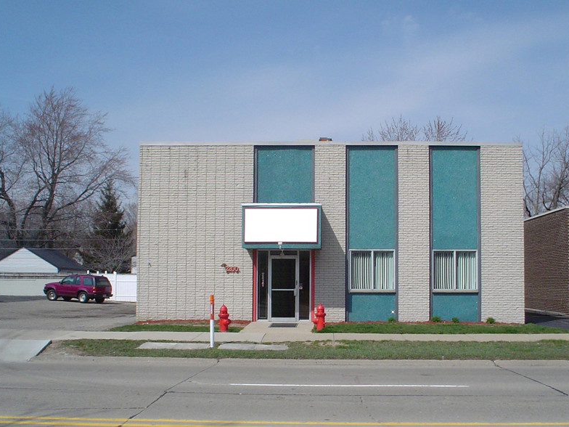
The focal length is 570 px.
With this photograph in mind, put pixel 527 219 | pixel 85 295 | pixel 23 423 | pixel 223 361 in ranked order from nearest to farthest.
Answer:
pixel 23 423 < pixel 223 361 < pixel 527 219 < pixel 85 295

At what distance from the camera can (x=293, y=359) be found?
13251mm

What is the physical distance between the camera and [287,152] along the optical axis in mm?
19962

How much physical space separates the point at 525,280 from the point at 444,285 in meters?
11.0

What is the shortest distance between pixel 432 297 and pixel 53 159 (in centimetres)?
4094

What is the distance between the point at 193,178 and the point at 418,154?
784 centimetres

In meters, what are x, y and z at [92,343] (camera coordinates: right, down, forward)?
(-4.87, 3.31, 14.74)

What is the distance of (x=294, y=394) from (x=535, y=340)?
30.3 feet

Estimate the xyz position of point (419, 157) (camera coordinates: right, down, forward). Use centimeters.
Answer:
(467, -195, 1975)

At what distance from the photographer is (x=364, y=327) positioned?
17391 millimetres

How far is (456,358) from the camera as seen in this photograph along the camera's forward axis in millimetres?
12981

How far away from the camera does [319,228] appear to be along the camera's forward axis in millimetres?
18564

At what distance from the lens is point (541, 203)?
1861 inches

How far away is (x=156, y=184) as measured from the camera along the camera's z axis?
65.8 feet

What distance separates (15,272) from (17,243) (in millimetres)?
5370

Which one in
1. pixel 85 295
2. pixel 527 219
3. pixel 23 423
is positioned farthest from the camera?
pixel 85 295

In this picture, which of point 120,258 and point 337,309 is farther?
point 120,258

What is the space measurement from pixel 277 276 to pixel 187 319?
11.1ft

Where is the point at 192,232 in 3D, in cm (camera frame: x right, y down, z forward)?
(-314, 66, 1980)

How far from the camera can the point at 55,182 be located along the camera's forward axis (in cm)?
5093

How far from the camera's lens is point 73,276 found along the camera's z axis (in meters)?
35.8

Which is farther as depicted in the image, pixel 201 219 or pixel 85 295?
pixel 85 295

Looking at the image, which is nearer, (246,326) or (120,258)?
(246,326)
